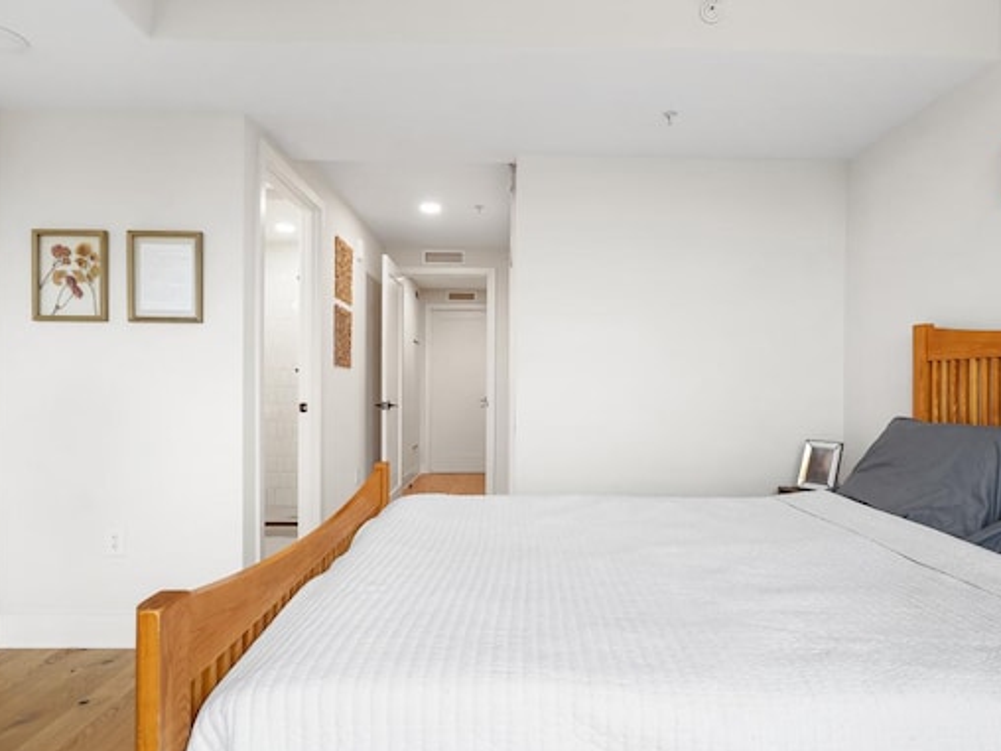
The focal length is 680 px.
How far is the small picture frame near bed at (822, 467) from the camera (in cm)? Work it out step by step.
Opposite edges: (823, 440), (815, 489)
Physical span ≈ 24.0 cm
Apparent span = √((823 - 815)² + (489 - 440)²) = 50 px
Distance from the camera = focal length · physical span / apparent span = 680 · 24.0 / 50 = 326.4 cm
